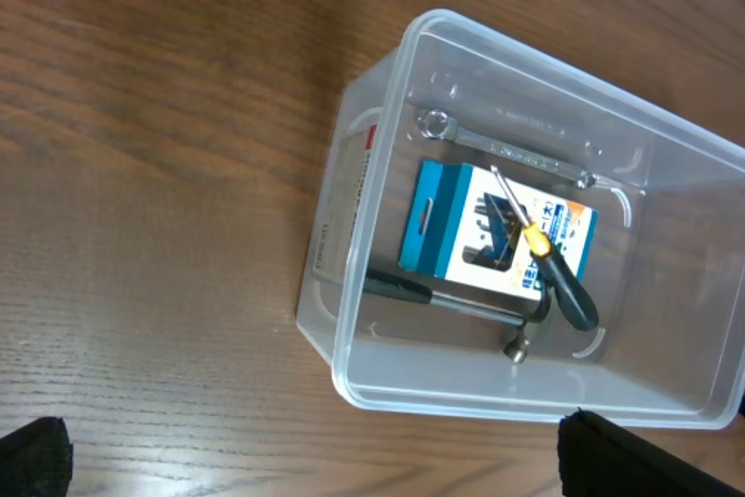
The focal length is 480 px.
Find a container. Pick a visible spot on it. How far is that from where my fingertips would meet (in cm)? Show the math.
Where the fingertips would meet: pixel (327, 436), depth ≈ 9.5 cm
Container: pixel (689, 198), depth ≈ 37.4 cm
Ahead = object depth - fingertip depth = 37.4 - 9.5 = 27.9 cm
Right of the fingertips ≈ 28.3 cm
Down from the fingertips ≈ -8.7 cm
Total distance = √(ahead² + right² + down²) = √(27.9² + 28.3² + (-8.7)²) = 40.7 cm
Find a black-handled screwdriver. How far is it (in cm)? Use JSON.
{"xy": [579, 308], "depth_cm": 34.3}
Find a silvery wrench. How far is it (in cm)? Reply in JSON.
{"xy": [440, 127], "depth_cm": 33.0}
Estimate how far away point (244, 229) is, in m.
0.289
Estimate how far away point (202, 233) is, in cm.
28.0
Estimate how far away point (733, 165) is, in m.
0.322
